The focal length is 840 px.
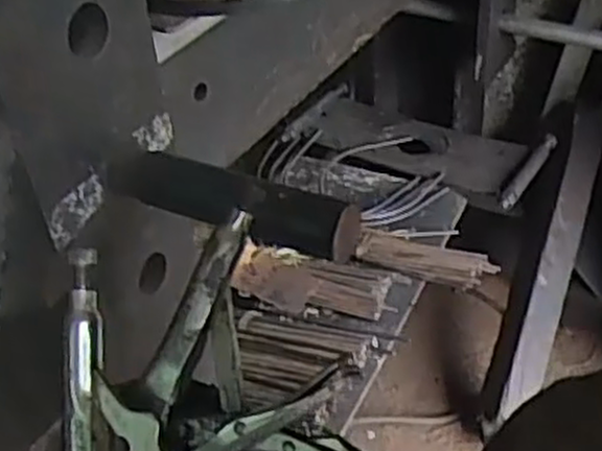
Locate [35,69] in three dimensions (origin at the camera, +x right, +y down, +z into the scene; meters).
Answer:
(-0.138, -0.081, 0.437)

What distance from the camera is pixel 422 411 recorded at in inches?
58.86

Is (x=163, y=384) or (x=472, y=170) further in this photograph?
(x=472, y=170)

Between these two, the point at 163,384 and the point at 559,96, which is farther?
the point at 559,96

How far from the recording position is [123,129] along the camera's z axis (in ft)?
1.693

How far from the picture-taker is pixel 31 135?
1.475 ft

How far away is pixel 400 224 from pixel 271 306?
0.253 metres

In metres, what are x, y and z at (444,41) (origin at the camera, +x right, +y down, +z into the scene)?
(0.225, -0.288, 1.303)

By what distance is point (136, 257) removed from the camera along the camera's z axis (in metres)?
0.568

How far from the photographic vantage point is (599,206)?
4.950 feet

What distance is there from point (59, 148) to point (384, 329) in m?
0.704

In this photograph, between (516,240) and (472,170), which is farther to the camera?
(516,240)

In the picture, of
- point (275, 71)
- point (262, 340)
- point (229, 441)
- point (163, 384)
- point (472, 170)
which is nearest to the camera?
point (229, 441)

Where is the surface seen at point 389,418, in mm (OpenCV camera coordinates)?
(150, 327, 1416)

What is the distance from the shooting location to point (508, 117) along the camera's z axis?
1.653m

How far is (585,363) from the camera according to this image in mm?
1519

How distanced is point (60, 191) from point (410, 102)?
1031mm

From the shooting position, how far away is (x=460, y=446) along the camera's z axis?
140.9 cm

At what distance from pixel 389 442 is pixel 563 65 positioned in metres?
0.701

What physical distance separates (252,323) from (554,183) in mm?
664

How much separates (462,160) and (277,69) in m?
0.647

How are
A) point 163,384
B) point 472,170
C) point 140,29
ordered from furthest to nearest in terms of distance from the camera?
1. point 472,170
2. point 140,29
3. point 163,384

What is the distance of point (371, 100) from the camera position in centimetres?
146.4
